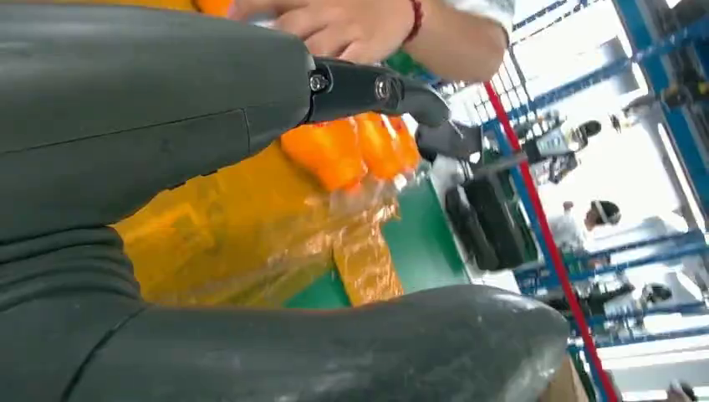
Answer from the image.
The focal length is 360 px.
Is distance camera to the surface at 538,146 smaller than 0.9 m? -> No
